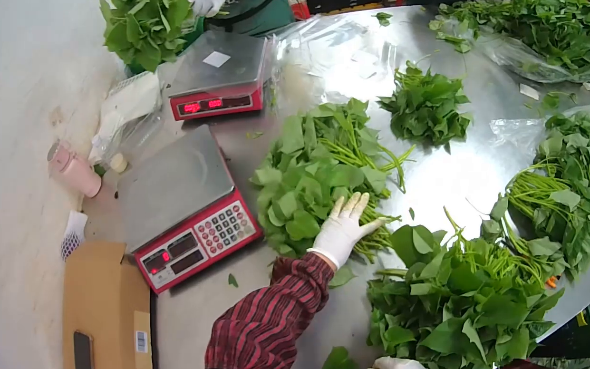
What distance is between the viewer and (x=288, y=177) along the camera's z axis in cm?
58.0

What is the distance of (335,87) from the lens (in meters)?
0.849

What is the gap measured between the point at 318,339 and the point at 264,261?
0.801ft

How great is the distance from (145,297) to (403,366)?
58.0 centimetres

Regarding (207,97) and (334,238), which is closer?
(334,238)

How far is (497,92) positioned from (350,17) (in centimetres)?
65.8

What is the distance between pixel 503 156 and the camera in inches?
24.93

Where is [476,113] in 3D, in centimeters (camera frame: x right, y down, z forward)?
(53.7, -21.6, 73.4)

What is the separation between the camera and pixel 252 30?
1.016 metres

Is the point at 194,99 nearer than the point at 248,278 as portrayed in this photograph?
No

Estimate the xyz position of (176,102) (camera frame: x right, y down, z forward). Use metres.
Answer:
(-0.378, -0.247, 0.831)

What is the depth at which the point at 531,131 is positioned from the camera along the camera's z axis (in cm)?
64.3

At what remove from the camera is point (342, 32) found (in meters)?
0.991

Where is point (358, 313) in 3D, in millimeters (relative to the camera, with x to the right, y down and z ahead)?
(120, 262, 541)

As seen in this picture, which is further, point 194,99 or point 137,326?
point 194,99

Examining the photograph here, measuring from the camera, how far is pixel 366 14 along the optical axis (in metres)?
1.038

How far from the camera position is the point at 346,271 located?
22.98 inches

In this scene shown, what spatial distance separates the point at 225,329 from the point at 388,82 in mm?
792

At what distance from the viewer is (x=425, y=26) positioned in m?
0.945

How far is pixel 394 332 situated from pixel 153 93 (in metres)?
1.097

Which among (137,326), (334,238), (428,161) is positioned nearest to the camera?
(334,238)

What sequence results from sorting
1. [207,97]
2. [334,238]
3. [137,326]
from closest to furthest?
[334,238], [137,326], [207,97]

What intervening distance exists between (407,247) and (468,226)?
8.35 inches
